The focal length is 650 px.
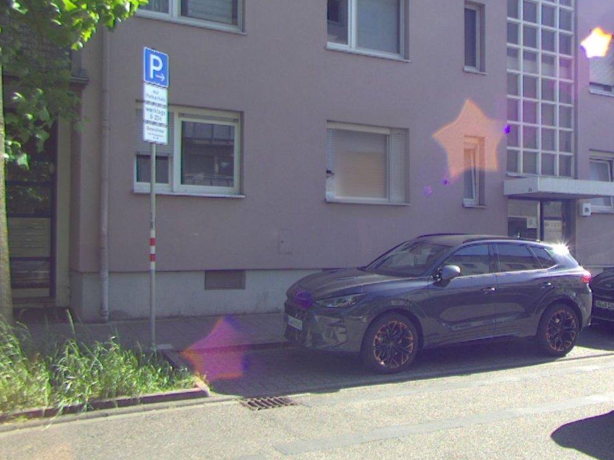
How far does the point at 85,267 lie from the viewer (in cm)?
1048

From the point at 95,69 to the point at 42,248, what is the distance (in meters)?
3.90

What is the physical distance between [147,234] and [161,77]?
1995 mm

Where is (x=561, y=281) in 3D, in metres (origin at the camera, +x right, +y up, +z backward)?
(3.55, -0.68, -8.72)

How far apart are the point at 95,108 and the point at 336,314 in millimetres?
5354

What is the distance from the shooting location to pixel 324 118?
1230 cm

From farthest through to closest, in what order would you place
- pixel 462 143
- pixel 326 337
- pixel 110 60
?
pixel 462 143
pixel 110 60
pixel 326 337

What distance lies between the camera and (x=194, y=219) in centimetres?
1112

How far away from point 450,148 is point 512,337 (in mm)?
4903

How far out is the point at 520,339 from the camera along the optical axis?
9308 millimetres

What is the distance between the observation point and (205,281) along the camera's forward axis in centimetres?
1134

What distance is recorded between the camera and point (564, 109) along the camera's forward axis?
48.9 feet

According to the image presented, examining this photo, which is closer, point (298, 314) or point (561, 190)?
point (298, 314)

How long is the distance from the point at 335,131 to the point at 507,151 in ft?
14.2

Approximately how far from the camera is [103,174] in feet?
34.5

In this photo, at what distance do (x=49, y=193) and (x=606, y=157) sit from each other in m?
12.9

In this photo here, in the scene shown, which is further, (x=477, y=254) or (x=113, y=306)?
(x=113, y=306)

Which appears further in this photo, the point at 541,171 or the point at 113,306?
the point at 541,171

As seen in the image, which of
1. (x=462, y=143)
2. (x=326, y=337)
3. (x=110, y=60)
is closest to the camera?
(x=326, y=337)

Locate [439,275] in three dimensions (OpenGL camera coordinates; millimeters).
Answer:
(1660, -538, -7967)

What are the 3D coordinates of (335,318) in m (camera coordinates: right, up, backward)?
(0.34, -1.00, -7.61)

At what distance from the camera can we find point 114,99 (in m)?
10.6

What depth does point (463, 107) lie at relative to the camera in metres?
13.4
